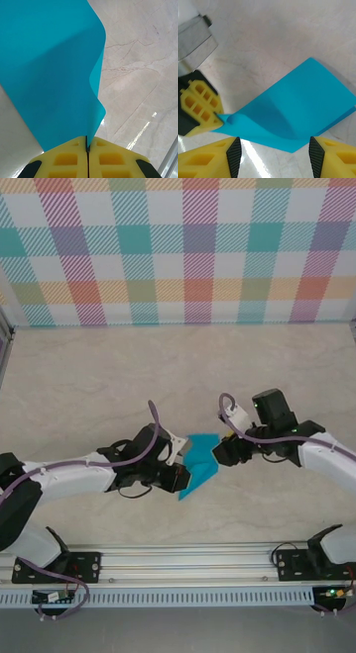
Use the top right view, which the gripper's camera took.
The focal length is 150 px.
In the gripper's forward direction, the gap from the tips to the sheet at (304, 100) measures 10 centimeters.
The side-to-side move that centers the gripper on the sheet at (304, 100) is 4 centimeters right.
